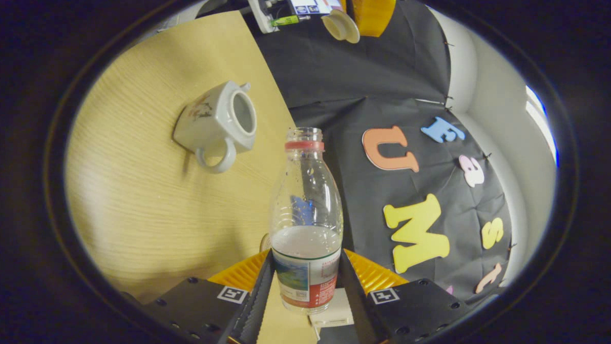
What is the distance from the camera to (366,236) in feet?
1.906

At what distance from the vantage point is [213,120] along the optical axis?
13.0cm

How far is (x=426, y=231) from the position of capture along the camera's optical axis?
53.5 centimetres

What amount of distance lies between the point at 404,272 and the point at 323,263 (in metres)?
0.649

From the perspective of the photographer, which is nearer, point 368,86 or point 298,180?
point 298,180

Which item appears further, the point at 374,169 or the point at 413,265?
the point at 374,169

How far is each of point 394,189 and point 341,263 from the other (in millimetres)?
686

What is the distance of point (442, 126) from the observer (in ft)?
2.986

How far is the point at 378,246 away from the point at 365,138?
0.648 meters

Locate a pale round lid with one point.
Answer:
(341,26)

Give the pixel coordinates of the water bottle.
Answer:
(307,217)

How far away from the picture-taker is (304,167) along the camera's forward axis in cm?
11.5

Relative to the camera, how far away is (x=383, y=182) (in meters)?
0.710

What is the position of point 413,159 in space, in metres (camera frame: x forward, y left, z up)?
(0.767, -0.598, 0.089)

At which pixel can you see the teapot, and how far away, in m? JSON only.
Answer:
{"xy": [213, 122], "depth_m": 0.132}

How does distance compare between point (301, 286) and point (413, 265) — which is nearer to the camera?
point (301, 286)

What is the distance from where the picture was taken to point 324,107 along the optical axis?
1.043 metres

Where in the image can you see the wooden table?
[149,196]

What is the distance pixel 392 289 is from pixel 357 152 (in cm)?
82.1

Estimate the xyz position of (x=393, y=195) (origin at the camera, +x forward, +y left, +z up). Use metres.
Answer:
(0.666, -0.402, -0.116)

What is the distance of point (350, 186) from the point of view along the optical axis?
0.720 m
